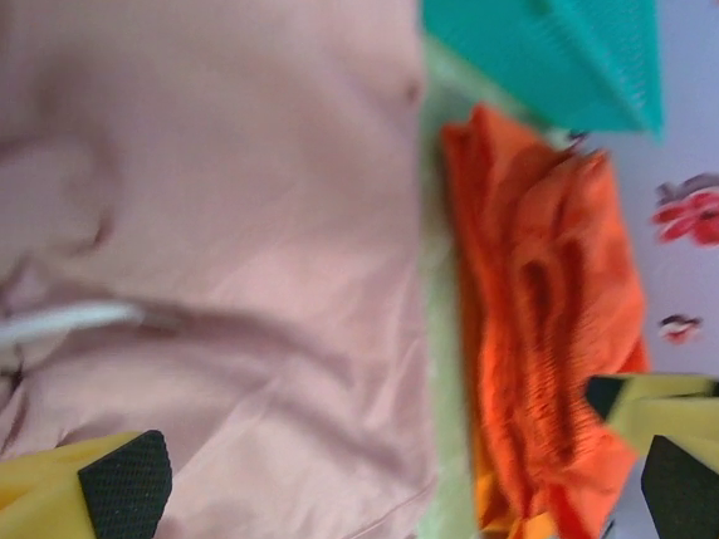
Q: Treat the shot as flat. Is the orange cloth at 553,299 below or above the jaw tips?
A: Above
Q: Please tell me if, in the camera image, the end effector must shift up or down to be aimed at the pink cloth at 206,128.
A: Up
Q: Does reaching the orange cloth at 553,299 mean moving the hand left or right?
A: Right
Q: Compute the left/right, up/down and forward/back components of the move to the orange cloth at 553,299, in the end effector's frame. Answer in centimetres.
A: Right 9.4 cm, down 9.6 cm and forward 20.1 cm
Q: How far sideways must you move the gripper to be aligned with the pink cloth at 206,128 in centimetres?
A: Left 8.4 cm
